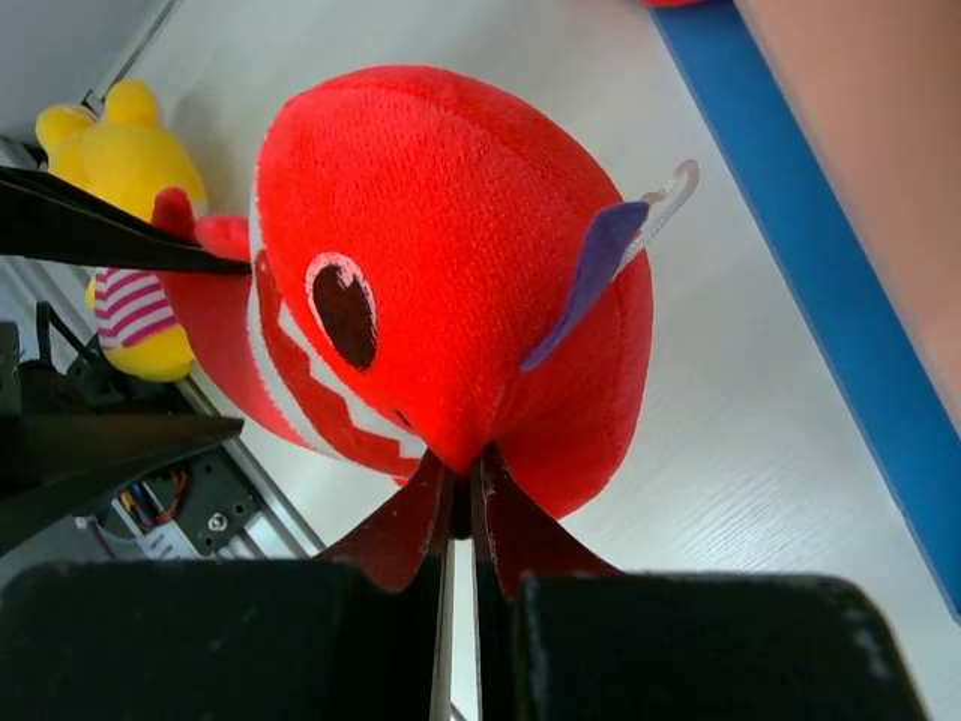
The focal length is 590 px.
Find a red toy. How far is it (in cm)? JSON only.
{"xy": [445, 293], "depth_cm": 11.0}
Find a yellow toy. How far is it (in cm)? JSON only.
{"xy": [122, 158], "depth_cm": 37.7}
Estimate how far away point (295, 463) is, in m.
0.440
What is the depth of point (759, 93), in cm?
33.7
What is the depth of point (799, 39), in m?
0.213
